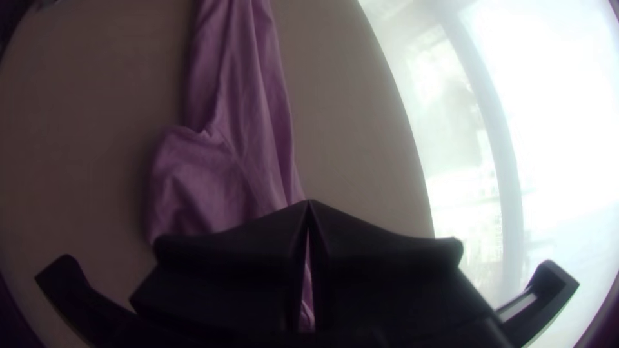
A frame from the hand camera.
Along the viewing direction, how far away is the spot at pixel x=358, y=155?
31 cm

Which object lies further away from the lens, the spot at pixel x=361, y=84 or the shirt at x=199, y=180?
the spot at pixel x=361, y=84

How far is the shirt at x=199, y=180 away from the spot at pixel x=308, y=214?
13 cm

